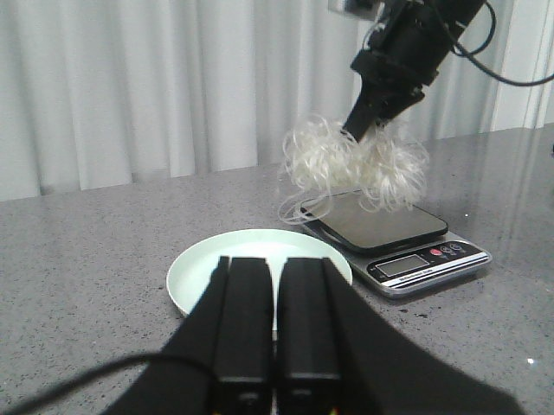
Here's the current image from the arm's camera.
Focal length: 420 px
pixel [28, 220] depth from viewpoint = 23.3 in
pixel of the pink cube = can't see any pink cube
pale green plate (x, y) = [239, 245]
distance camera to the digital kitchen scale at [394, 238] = 18.4 in
